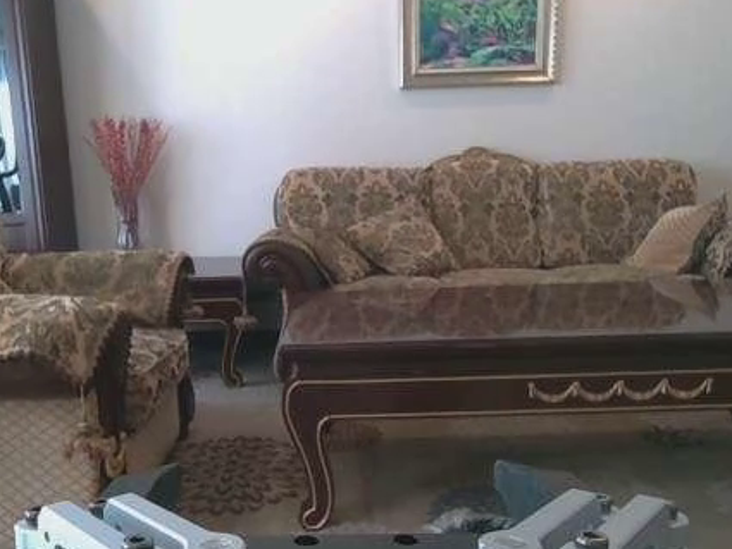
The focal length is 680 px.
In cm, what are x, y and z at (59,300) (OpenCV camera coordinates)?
(-64.4, 5.3, 137.4)

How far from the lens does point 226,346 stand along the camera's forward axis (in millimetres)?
2872

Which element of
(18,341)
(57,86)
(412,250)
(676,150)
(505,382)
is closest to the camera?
(18,341)

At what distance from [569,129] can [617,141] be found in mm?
262

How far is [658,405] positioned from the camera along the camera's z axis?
174.3cm

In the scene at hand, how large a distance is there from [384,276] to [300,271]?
46.0 centimetres

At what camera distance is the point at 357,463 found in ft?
7.071

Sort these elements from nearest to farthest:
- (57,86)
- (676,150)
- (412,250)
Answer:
(412,250) → (57,86) → (676,150)

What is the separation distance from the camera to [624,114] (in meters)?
3.719

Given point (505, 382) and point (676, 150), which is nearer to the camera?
point (505, 382)

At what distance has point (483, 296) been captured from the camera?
2282 millimetres

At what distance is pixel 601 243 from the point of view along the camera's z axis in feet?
11.209

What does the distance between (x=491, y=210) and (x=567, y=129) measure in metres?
0.684

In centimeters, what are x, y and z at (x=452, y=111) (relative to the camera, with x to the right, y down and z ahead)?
(44.1, -85.1, 367.5)

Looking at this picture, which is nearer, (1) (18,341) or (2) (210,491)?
(1) (18,341)

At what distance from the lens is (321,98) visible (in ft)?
11.887

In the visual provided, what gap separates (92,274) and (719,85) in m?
3.261

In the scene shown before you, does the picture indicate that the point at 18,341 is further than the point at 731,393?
No

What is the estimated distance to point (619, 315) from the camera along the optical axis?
1898 mm

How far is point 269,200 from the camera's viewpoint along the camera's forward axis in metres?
3.683

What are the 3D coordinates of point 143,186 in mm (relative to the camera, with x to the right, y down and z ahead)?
(-1205, -475, 3625)

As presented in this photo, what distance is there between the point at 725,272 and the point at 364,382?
6.262 feet

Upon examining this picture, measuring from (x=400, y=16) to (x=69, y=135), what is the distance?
6.048 ft
